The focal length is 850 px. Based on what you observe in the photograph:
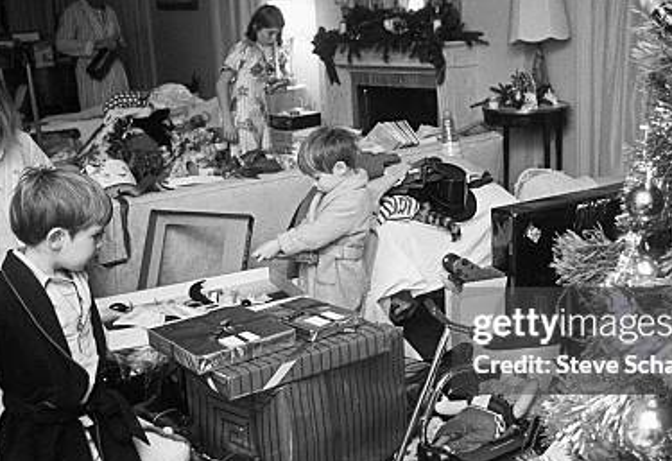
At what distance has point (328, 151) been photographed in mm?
2907

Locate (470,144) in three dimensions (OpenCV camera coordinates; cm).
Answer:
(74, -48, 466)

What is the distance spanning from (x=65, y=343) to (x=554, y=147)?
408cm

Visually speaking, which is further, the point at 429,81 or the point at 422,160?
the point at 429,81

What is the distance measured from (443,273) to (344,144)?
671 mm

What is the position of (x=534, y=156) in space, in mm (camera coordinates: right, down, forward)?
(1241, -459, 5246)

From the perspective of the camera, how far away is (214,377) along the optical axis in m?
1.99

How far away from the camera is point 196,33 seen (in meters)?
8.31

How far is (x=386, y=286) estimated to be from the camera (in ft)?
10.6

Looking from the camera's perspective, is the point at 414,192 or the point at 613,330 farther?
the point at 414,192

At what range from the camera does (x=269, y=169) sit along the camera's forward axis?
12.6ft

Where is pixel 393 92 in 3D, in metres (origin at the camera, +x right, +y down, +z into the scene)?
(0.41, -0.99, 6.02)

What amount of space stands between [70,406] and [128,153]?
7.46ft

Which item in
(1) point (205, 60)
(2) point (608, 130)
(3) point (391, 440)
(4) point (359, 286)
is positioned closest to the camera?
(3) point (391, 440)

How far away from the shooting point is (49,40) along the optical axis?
30.3 ft

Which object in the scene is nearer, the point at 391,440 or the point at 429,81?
the point at 391,440

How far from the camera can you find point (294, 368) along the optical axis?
6.74ft

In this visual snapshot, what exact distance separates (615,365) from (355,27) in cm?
501

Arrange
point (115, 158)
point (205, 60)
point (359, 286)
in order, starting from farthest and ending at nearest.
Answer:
point (205, 60) → point (115, 158) → point (359, 286)

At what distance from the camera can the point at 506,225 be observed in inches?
98.8

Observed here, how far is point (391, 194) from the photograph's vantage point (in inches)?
137

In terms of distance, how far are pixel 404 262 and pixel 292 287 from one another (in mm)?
642

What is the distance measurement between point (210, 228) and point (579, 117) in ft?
8.80
